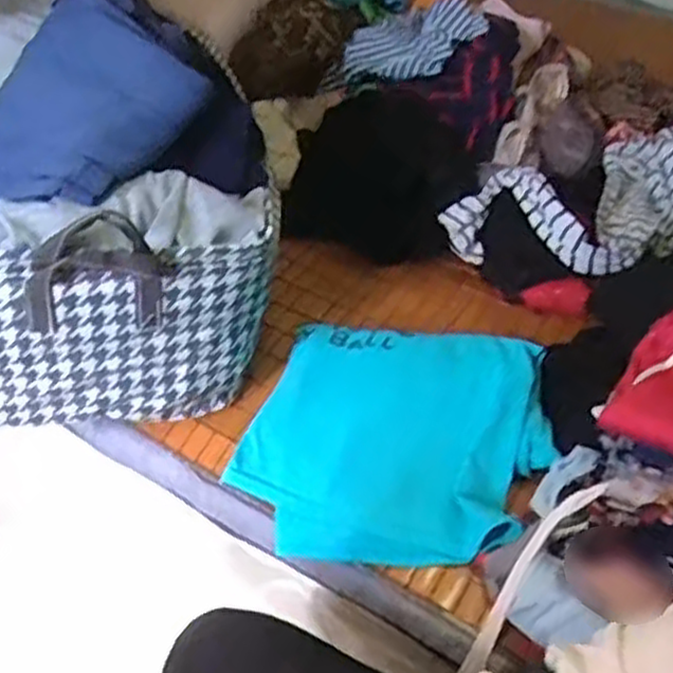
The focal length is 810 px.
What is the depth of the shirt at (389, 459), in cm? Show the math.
Edges: (230, 457), (559, 457)
Actual size ≈ 29.1 cm
Size in pixels = 559 - 230 = 329 px
Depth = focal length * actual size / size in pixels = 810 * 29.1 / 329 = 71.6 cm
